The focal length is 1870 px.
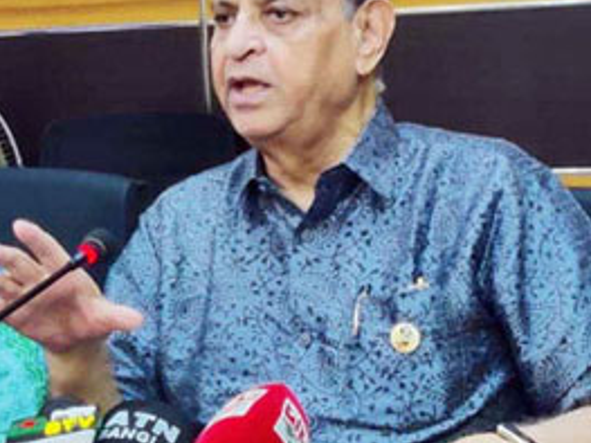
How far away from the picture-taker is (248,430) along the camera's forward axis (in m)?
1.27

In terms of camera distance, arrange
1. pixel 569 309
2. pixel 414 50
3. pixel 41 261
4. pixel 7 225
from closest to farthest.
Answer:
pixel 41 261 < pixel 569 309 < pixel 7 225 < pixel 414 50

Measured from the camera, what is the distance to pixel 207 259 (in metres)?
2.20

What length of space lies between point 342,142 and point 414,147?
0.08 meters

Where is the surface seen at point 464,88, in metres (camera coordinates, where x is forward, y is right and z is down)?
(3.76, 0.33, -0.26)

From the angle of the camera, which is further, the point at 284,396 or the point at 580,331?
the point at 580,331

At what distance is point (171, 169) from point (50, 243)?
1.86 meters

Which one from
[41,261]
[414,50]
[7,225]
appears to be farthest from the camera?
[414,50]

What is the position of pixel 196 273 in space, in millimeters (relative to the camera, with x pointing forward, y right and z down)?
(2199, -116, 61)

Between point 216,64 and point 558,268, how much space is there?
0.46 m

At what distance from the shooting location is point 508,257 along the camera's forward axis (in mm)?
2086

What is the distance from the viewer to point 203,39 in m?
3.99

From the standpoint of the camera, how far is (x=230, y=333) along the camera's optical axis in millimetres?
2152

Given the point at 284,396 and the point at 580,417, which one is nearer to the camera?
the point at 284,396

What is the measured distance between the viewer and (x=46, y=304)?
5.96 ft

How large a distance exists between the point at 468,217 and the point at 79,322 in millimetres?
506

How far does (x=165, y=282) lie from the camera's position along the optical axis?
2213 millimetres

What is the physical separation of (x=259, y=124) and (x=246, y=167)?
97 millimetres

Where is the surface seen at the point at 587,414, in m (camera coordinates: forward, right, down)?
(1.99, 0.30, 0.20)

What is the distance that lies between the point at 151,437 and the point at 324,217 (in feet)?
3.02

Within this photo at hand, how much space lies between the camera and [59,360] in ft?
6.39

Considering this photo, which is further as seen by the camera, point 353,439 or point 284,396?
point 353,439

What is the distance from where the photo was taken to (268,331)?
7.02 ft
